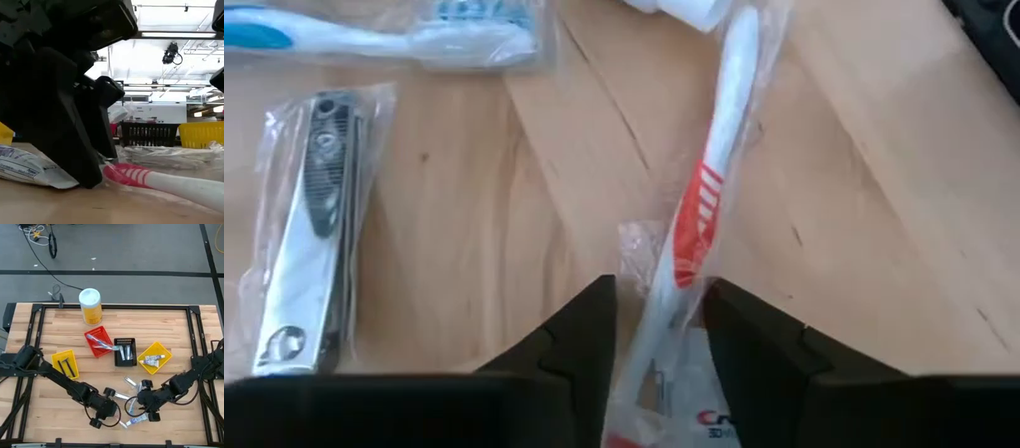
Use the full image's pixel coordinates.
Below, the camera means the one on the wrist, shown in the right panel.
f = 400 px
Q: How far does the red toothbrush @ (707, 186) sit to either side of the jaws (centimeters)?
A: 1.0 cm to the right.
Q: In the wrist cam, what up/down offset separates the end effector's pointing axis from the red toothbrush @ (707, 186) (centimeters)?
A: 3.1 cm up.
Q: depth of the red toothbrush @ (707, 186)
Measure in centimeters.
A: Approx. 9.8 cm.
